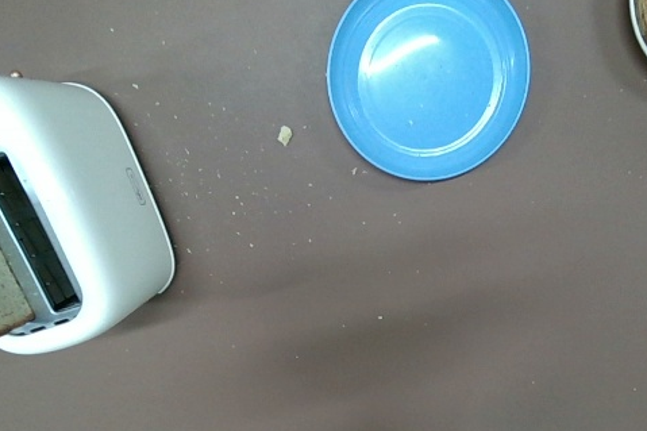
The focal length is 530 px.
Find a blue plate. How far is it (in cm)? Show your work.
Position in the image: (430, 57)
Edges: (328, 72), (528, 72)
Apparent span = 528 - 328 = 200 px
Actual span ≈ 19.8 cm
Distance from the camera = focal length · actual span / apparent span = 530 · 19.8 / 200 = 52.5 cm
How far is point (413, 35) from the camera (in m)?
0.51
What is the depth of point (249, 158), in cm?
55.5
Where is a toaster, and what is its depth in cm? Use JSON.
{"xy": [39, 150], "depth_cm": 39.7}
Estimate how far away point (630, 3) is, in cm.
49.8
